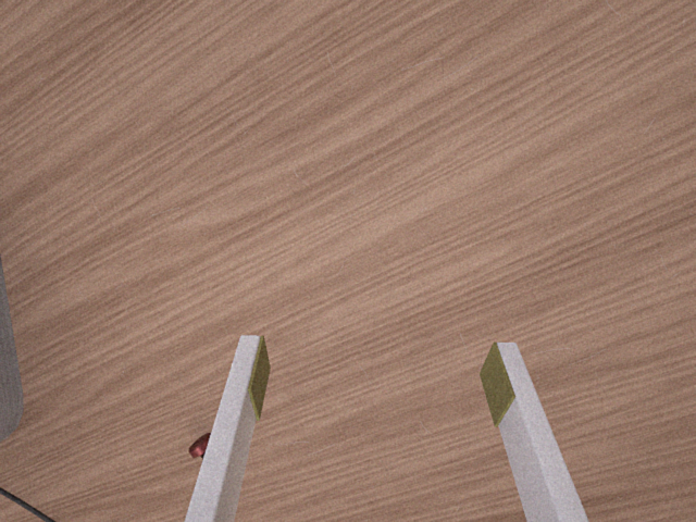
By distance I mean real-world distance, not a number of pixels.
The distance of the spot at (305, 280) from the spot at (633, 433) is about 0.190 m.
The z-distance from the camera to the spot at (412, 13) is 0.167 m.
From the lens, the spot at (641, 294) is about 0.176 m away.
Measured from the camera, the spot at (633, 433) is 0.190 m away.
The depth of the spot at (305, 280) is 0.200 m.
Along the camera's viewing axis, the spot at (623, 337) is 0.181 m out.
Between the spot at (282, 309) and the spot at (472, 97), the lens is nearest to the spot at (472, 97).
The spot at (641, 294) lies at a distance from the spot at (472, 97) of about 0.124 m.
